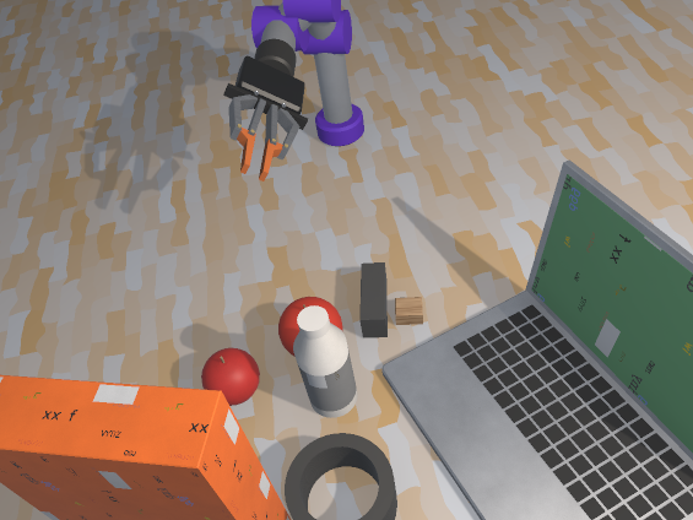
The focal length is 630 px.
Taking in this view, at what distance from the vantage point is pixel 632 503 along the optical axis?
1.895 ft

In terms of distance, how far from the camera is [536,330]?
714 mm

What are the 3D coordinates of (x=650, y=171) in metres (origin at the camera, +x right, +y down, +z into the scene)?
(0.422, -0.123, 0.880)

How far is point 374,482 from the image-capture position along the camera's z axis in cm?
63.2

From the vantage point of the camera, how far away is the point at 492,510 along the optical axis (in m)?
0.588

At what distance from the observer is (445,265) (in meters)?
0.811

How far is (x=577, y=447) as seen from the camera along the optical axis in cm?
62.0

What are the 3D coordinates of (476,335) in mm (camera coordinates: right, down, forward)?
(149, 87, 719)

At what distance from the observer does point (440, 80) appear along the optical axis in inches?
42.71

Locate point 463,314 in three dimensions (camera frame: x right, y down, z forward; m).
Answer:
(0.141, 0.066, 0.757)

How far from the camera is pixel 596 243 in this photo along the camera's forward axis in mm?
618

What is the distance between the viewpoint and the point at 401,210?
2.911 feet
